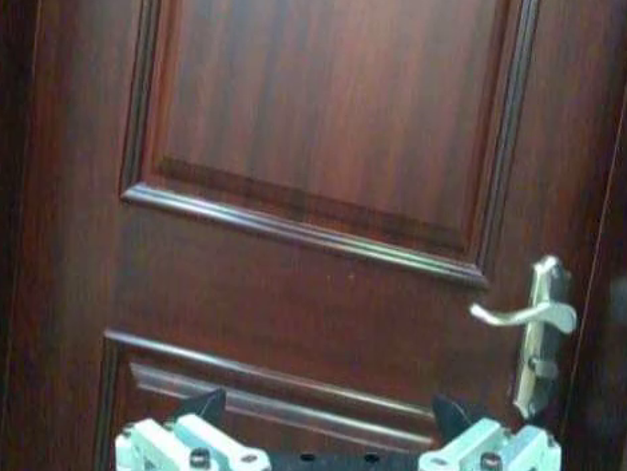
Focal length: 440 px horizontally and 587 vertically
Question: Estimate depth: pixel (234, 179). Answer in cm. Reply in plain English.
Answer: From the viewpoint of this photo, pixel (234, 179) is 51.6 cm away.

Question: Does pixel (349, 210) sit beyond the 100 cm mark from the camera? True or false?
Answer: False

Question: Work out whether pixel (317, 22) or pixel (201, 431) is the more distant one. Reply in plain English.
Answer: Of pixel (317, 22) and pixel (201, 431), the one sitting further away is pixel (317, 22).

